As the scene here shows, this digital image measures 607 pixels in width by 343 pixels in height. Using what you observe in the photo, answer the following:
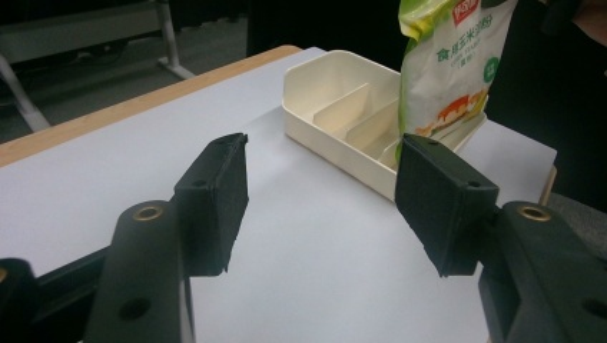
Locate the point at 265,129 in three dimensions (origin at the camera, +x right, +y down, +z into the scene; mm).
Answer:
(-57, -63, 462)

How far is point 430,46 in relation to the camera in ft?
0.819

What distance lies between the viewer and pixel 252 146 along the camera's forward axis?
43.2 cm

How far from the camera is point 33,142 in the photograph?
410 mm

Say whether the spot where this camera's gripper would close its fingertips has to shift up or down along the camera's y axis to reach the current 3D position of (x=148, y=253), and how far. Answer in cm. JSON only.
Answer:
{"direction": "down", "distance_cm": 2.1}

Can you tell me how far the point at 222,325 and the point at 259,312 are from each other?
32 mm

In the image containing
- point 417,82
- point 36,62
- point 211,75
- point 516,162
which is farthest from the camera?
point 36,62

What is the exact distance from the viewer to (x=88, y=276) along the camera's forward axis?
0.220 feet

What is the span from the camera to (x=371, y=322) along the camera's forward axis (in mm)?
272

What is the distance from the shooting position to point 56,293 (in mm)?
64

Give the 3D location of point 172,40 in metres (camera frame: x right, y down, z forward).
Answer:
(-0.736, -0.736, 1.733)

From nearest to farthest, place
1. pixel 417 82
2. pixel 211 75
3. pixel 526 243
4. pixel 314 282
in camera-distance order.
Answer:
pixel 526 243, pixel 417 82, pixel 314 282, pixel 211 75

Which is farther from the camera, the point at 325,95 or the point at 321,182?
the point at 325,95

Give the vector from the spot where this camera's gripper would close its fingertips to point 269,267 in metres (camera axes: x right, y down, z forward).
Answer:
(-0.037, 0.098, 0.193)

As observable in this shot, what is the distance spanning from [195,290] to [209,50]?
214.3 cm

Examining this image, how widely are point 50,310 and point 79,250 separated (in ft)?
0.942

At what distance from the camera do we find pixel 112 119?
462mm

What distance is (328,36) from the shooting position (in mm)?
1233

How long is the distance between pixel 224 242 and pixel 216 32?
264.3 cm

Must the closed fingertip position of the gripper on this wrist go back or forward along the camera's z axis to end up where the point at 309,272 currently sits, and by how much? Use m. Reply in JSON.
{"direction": "forward", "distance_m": 0.194}

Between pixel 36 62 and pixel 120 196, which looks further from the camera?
pixel 36 62

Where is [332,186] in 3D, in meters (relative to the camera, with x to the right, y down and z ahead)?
(0.036, 0.018, 0.389)

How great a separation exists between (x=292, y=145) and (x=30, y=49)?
5.173 ft

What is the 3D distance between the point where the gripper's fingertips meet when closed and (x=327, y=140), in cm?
28.4

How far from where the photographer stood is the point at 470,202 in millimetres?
73

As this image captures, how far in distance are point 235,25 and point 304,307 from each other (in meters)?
2.684

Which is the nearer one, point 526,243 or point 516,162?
point 526,243
